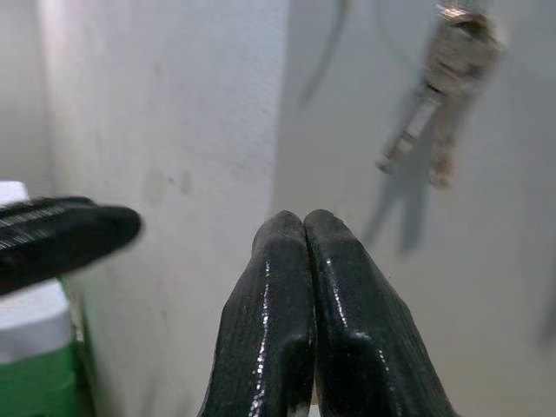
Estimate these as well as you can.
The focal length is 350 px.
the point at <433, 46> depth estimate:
0.112 metres
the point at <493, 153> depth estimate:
0.107 metres
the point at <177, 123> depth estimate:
0.343 metres
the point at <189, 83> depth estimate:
0.311 metres
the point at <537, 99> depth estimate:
0.097 metres
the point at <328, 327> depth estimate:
0.061 metres
